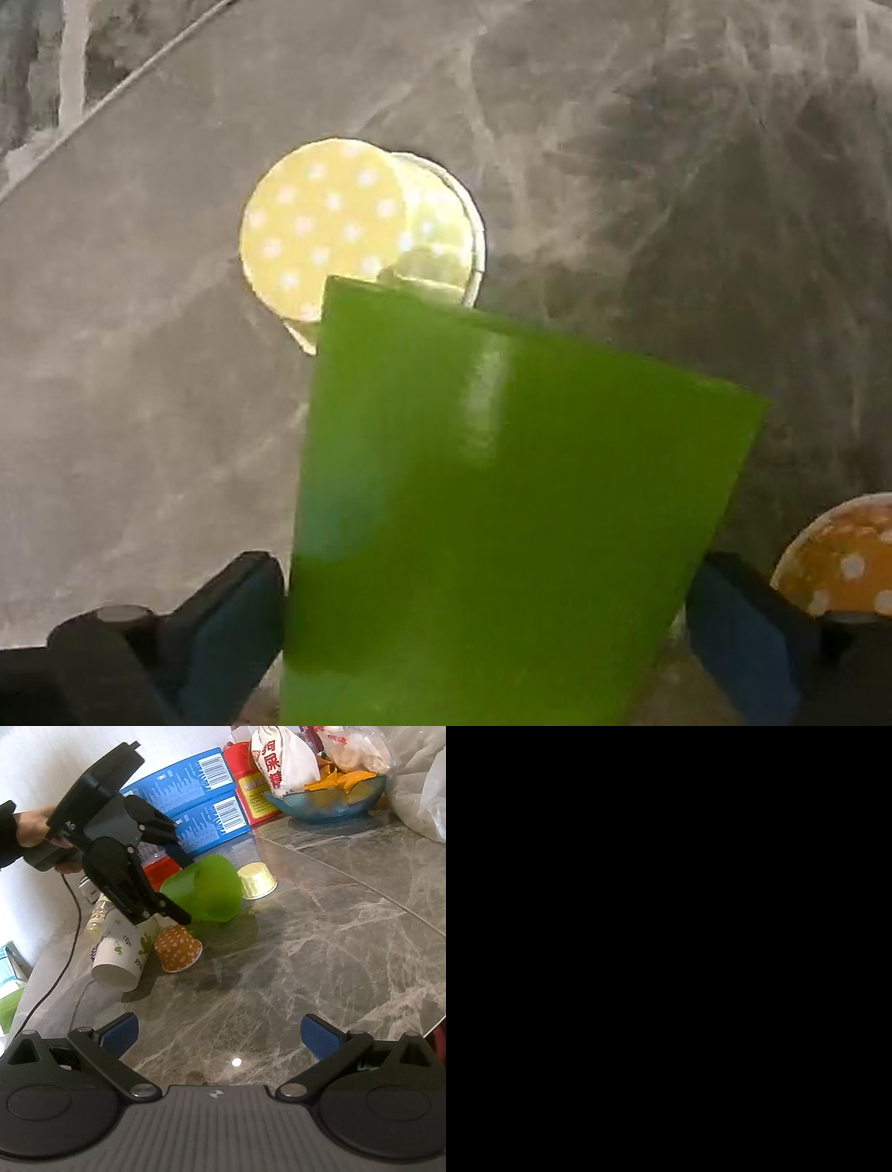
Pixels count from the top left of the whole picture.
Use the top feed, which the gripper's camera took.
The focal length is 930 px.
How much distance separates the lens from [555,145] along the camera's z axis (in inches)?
7.62

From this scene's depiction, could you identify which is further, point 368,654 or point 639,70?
point 639,70

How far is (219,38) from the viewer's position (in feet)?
0.745

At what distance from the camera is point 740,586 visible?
12.4cm

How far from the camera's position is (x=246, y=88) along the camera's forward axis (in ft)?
0.728

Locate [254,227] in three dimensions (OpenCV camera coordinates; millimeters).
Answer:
(-38, -27, 182)

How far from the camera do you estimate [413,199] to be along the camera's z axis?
0.589 feet

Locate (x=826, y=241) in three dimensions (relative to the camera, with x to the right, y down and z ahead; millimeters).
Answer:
(75, -24, 172)

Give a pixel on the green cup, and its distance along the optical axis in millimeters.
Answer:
[507,557], 116 millimeters

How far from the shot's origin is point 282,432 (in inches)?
8.08

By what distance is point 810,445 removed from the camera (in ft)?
0.552

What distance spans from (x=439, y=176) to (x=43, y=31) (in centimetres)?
14.4

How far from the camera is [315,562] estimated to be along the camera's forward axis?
0.131 meters

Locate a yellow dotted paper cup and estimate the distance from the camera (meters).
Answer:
(355, 234), 0.178 meters

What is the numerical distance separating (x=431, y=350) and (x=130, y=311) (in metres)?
0.131

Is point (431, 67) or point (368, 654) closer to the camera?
point (368, 654)

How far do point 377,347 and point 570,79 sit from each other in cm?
9.9

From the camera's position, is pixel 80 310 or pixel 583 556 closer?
pixel 583 556

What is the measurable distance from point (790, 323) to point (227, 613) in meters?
0.117
